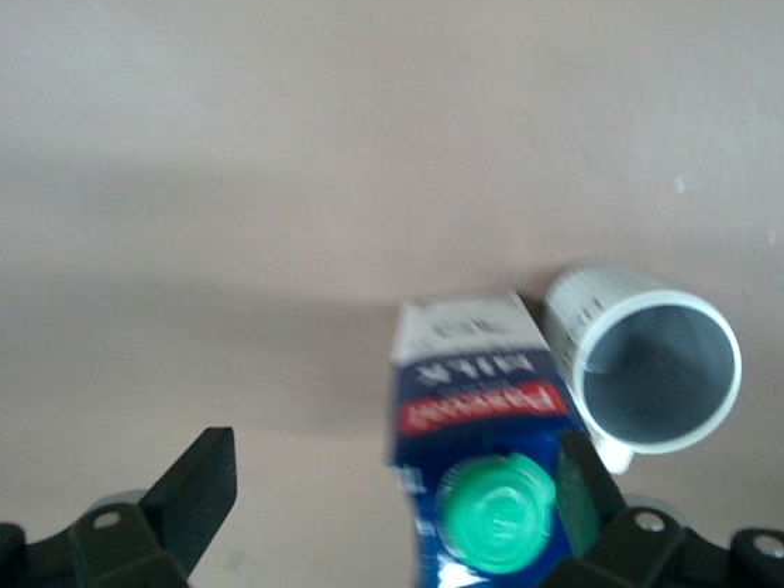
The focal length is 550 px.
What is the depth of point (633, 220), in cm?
34.7
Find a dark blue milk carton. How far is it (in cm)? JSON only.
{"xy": [471, 408], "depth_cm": 21.9}
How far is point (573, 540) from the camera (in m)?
0.134
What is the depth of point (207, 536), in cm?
13.3
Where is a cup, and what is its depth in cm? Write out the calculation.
Location: (649, 356)
Edge pixels: (609, 265), (689, 446)
Apparent size = sqrt((689 - 609)^2 + (446 - 265)^2) = 198 px
Physical size ≈ 11.1 cm
Depth = focal length * physical size / apparent size = 550 * 11.1 / 198 = 30.8 cm
